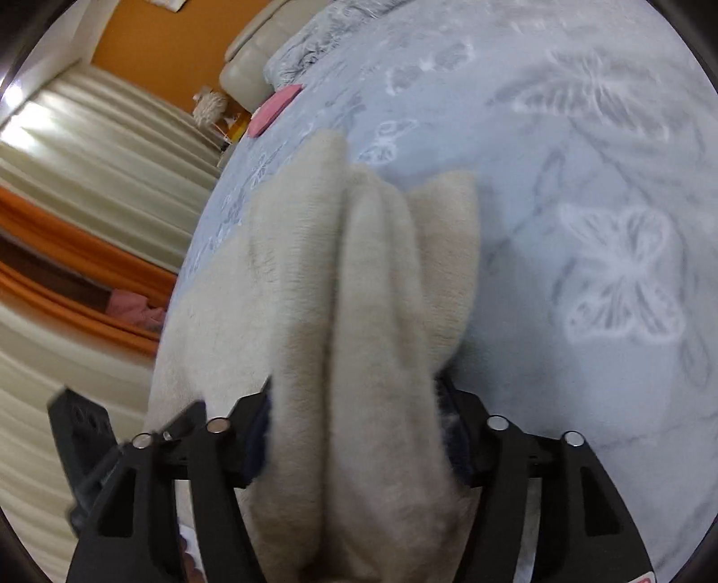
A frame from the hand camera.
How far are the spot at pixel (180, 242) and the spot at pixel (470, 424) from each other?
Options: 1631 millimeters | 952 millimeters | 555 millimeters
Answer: 1631 millimeters
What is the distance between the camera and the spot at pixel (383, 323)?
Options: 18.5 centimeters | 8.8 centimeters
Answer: 8.8 centimeters
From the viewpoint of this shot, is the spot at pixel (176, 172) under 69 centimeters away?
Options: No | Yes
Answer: No
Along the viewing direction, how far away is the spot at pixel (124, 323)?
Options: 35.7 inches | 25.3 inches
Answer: 35.7 inches
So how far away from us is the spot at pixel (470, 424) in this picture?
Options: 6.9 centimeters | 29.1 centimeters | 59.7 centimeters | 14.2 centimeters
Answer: 6.9 centimeters
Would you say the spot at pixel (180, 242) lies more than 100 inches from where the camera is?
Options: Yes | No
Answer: No
